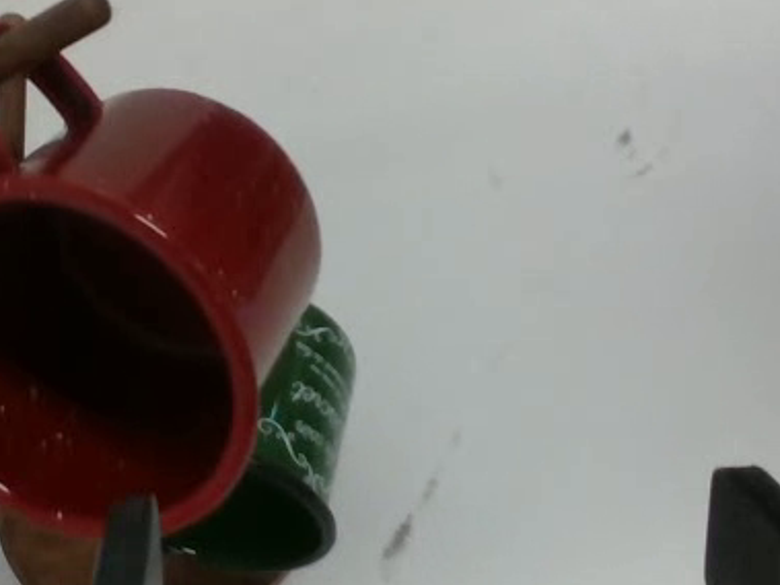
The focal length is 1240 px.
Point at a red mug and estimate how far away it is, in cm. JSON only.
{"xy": [89, 310], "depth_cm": 37.3}
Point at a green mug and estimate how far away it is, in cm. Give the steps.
Position in the image: (272, 526)
Edges: (235, 567), (355, 366)
Span in the image = √((355 − 235)² + (567 − 366)²) = 234 px
Real span ≈ 8.7 cm
Distance from the camera = focal length × real span ÷ span in the image = 1240 × 8.7 ÷ 234 = 46.1 cm
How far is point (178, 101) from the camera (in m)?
0.33
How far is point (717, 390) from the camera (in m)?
0.52
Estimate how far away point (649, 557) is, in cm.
49.3
